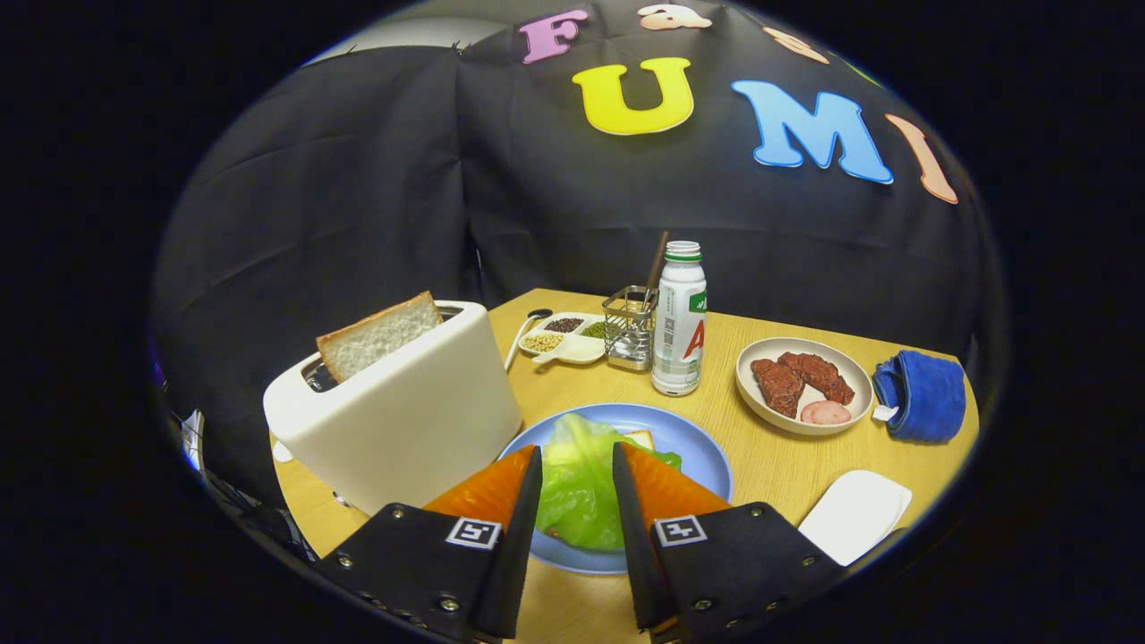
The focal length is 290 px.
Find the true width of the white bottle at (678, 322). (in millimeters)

I'd estimate 55 mm.

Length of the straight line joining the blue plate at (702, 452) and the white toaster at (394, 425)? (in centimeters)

About 25.4 cm, straight-line.

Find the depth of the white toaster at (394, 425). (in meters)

It's about 0.153 m away.

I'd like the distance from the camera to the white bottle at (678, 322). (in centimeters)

About 30.5 cm.

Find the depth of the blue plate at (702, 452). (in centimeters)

It's roughly 22.4 cm from the lens.

